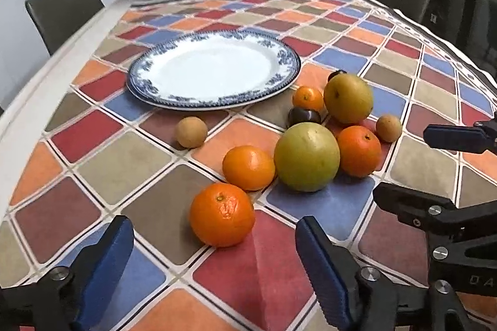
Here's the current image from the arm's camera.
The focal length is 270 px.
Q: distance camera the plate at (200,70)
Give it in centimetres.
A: 34 centimetres
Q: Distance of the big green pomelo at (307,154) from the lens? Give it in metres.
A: 0.17 metres
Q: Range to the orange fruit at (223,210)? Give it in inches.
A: 6 inches
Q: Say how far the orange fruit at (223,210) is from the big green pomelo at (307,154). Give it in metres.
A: 0.07 metres
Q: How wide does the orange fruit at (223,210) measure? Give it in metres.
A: 0.04 metres
